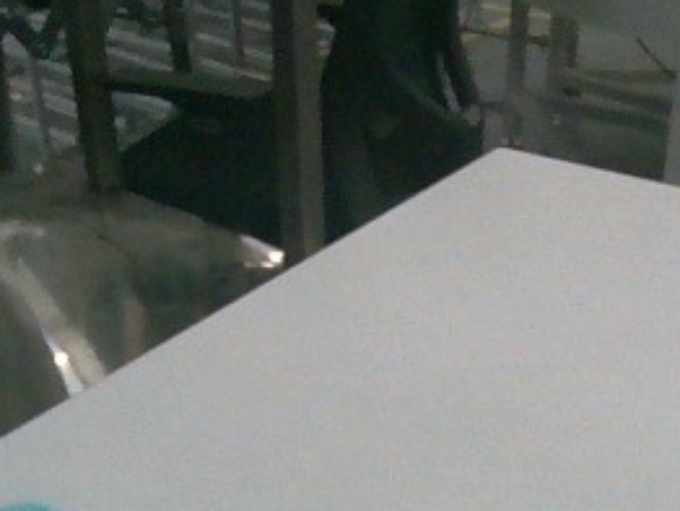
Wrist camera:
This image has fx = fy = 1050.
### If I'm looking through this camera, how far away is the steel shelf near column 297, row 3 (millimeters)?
Somewhere near 1158 mm.

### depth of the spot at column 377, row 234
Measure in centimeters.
About 77.8 cm from the camera.

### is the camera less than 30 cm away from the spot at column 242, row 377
No.

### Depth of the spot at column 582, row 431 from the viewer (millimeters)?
About 550 mm from the camera.

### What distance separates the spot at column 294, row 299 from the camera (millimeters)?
Roughly 689 mm from the viewpoint.

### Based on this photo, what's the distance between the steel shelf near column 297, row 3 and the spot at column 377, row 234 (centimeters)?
Estimated: 46.2 cm.

